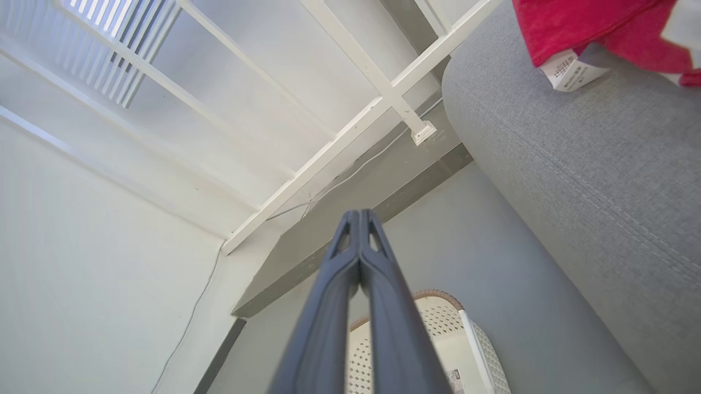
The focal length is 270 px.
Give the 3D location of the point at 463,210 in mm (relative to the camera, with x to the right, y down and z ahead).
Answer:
(274, 35, 653)

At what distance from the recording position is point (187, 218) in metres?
0.945

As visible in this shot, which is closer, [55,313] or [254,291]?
[55,313]

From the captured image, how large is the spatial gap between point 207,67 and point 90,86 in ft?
1.103

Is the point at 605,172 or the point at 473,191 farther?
the point at 473,191

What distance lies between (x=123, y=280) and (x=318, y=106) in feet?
2.878

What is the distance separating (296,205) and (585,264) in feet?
3.347

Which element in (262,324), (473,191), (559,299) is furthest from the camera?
(262,324)

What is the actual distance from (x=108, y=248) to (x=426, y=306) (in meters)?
0.974

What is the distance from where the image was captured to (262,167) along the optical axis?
3.662 ft

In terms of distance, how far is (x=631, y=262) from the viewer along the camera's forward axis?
0.547 feet

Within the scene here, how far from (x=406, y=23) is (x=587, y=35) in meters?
0.724

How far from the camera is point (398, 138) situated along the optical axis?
918 mm

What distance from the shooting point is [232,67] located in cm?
88.1

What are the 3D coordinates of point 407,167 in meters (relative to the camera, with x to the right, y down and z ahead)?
(0.166, -0.086, 0.789)

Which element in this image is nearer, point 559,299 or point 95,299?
point 559,299

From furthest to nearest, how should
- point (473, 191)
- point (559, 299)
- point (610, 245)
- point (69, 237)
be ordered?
1. point (69, 237)
2. point (473, 191)
3. point (559, 299)
4. point (610, 245)

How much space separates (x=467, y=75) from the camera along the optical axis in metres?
0.369

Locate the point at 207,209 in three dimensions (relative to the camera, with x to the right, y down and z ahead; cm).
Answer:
(-53.9, 4.8, 99.8)

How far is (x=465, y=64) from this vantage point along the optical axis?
0.382 metres

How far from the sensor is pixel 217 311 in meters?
1.044

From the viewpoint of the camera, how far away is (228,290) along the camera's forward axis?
1.065 meters

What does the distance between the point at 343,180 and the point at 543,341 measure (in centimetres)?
76.5
